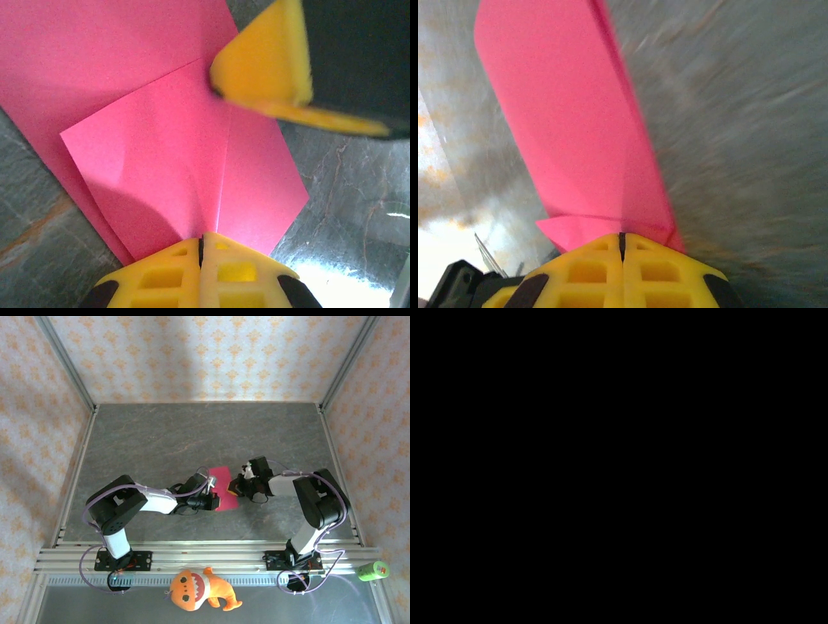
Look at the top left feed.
Distance between pixel (206, 137) and pixel (182, 86) please
In centimetres, please.
They're about 2 cm apart.

Distance between pixel (140, 76) and pixel (371, 19) please
In centimetres, please.
They're about 7 cm apart.

Distance between the sheet at (160, 147) and pixel (211, 187) please
In centimetres, please.
They're about 3 cm apart.

